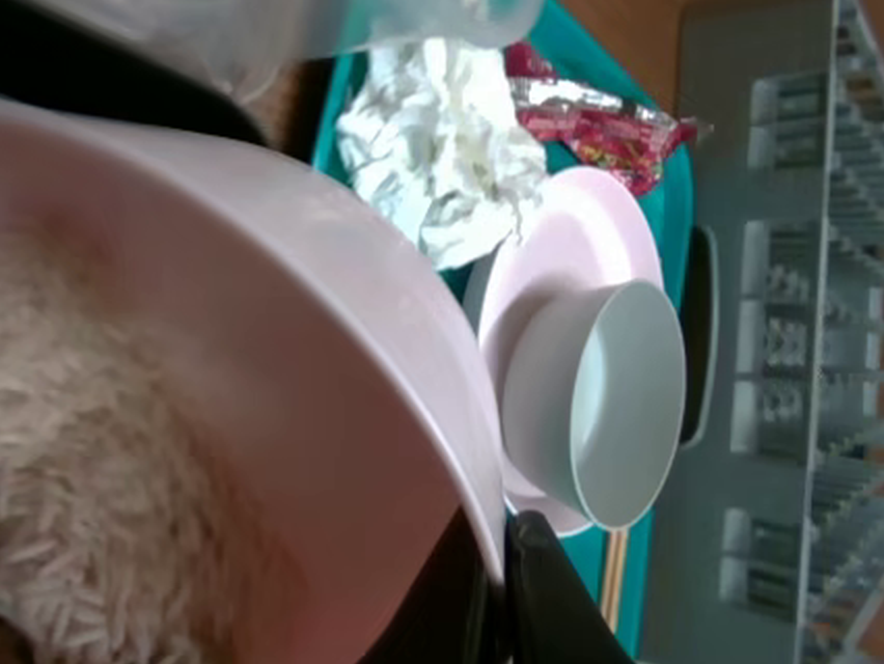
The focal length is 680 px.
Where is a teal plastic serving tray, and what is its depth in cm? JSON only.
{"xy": [565, 42], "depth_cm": 34.2}
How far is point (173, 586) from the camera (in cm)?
13.5
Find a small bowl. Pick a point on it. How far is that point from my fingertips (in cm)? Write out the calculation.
Where the fingertips would meet: pixel (494, 539), depth ~ 9.5 cm
Small bowl: pixel (615, 391), depth ~ 37.9 cm
Ahead = object depth - fingertip depth = 37.9 - 9.5 = 28.4 cm
Right of the fingertips ~ 6.5 cm
Down from the fingertips ~ 1.7 cm
Straight-line distance = sqrt(ahead**2 + right**2 + down**2) = sqrt(28.4**2 + 6.5**2 + 1.7**2) = 29.2 cm
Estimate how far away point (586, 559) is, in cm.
39.6
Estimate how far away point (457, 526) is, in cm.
8.5
